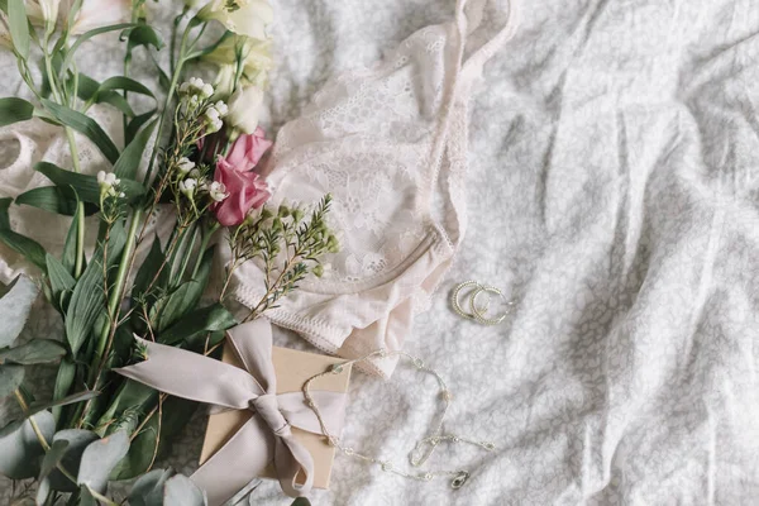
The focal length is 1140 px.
1. From the image, estimate how long the green leaf at (85, 184) really is. I need it in inches. Tell me briefly.
Around 3.0 inches long.
2. the green leaf at (85, 184) how wide
I need it in inches. Tell me briefly.
Maybe 0.9 inches.
3. the depth at the green leaf at (85, 184) in inches? Answer in a sentence.
The camera is 30.5 inches from the green leaf at (85, 184).
